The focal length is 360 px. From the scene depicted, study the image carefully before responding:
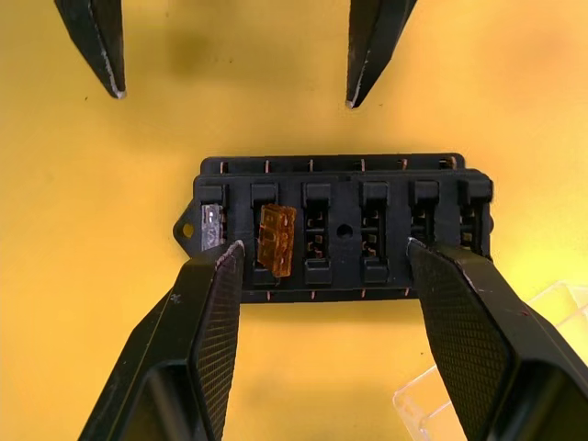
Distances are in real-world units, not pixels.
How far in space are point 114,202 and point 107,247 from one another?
0.049ft

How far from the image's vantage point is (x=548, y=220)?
13.5 centimetres

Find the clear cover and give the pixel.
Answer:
[424, 395]

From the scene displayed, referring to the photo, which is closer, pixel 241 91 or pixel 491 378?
pixel 491 378

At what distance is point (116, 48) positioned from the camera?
3.89 inches

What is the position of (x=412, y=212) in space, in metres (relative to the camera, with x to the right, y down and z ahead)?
(0.035, -0.002, 0.106)

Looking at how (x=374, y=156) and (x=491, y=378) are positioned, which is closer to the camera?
(x=491, y=378)

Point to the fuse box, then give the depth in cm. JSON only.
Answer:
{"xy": [342, 228], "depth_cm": 10.4}

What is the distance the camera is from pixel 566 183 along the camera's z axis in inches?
5.38

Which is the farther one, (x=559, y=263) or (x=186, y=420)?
(x=559, y=263)

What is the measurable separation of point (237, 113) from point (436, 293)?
8.6 cm

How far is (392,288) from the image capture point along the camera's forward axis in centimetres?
10.4

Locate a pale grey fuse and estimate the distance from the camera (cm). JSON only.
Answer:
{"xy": [212, 228], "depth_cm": 10.3}

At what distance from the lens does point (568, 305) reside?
0.134m

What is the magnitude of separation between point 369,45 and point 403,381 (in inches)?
4.23

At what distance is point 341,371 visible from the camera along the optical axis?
0.399ft

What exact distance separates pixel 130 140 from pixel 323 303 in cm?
8.5

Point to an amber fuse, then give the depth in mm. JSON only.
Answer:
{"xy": [277, 240], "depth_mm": 99}

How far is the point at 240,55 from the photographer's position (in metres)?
0.126

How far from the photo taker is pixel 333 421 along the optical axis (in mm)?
120

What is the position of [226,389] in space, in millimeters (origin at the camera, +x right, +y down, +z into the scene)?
(-15, 38, 80)
